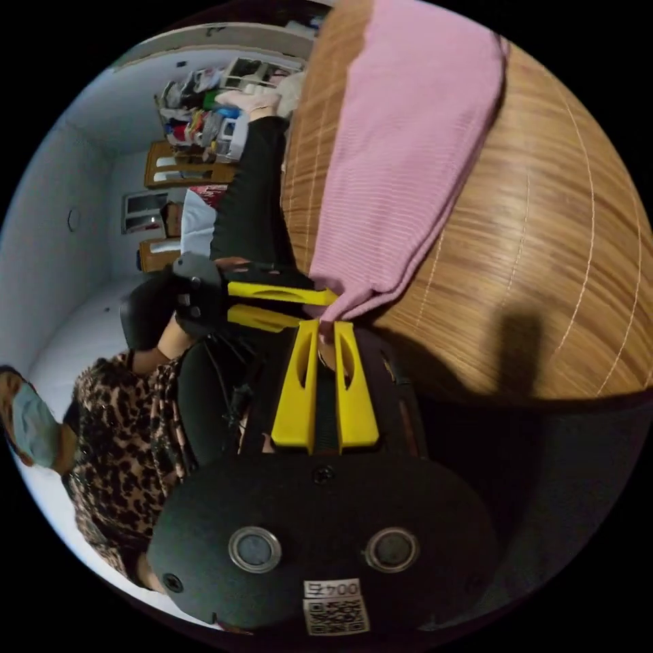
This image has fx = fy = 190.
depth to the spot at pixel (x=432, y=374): 19.5cm
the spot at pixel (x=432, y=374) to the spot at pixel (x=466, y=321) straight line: 7.3cm
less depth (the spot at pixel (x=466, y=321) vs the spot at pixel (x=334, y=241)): The spot at pixel (x=466, y=321)
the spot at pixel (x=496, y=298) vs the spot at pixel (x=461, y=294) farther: The spot at pixel (x=461, y=294)
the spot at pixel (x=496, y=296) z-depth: 12.6cm
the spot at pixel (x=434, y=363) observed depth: 19.2cm
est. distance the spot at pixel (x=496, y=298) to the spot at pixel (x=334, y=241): 22.1cm
